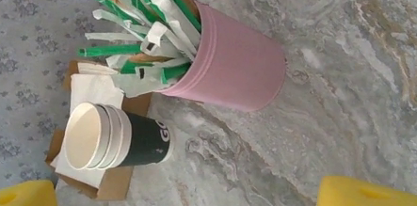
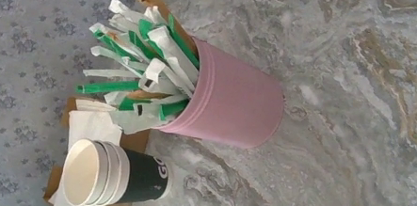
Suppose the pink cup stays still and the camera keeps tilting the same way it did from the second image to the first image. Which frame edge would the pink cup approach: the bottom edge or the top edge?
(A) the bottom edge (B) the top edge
(B)

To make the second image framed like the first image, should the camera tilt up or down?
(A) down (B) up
(A)

